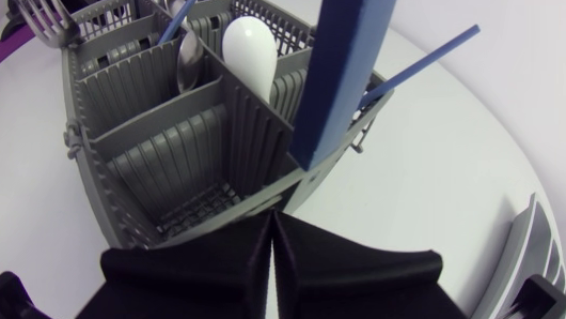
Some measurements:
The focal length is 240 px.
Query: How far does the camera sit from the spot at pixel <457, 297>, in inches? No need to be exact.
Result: 7
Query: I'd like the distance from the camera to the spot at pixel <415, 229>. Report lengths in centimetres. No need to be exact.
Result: 21
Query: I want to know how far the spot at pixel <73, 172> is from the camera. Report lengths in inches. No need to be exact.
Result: 7
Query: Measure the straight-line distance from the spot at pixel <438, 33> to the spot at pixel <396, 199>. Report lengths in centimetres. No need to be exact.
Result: 46
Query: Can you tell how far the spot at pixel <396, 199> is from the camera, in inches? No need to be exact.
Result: 9
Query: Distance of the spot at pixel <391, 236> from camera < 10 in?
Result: yep
